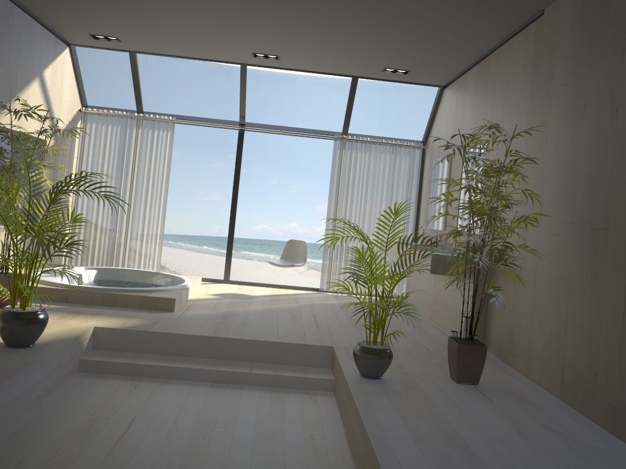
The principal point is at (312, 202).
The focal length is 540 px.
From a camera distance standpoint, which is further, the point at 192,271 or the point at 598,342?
the point at 192,271

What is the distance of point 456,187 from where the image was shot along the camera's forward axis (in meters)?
5.84

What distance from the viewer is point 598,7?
135 inches

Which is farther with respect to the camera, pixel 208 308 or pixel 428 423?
pixel 208 308

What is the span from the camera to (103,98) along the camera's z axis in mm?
15671

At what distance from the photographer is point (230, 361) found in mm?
4149

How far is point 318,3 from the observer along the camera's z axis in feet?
14.7

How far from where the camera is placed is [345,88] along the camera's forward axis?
57.5 feet

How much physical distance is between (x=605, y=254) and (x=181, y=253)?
15032 millimetres

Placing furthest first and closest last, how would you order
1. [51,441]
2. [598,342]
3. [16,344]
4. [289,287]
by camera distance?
[289,287]
[16,344]
[598,342]
[51,441]

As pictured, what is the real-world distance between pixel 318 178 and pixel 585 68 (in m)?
14.1

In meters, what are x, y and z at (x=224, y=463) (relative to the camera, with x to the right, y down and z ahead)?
(-0.44, 1.30, 2.69)

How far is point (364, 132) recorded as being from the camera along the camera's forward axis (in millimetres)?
17432

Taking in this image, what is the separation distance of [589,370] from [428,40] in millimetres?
3230

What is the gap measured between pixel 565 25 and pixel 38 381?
4153 millimetres

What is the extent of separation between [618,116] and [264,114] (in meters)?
14.9

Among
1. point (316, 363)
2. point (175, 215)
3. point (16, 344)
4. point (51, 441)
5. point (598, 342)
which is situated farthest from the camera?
point (175, 215)

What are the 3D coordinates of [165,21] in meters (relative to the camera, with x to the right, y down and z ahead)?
(-1.44, -1.77, 5.30)

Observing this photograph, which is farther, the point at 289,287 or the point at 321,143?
the point at 321,143

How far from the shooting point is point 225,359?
4.17 meters

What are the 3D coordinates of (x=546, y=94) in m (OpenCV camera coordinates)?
(1.73, -0.79, 3.99)

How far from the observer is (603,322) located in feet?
10.0

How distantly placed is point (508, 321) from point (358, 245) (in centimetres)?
307
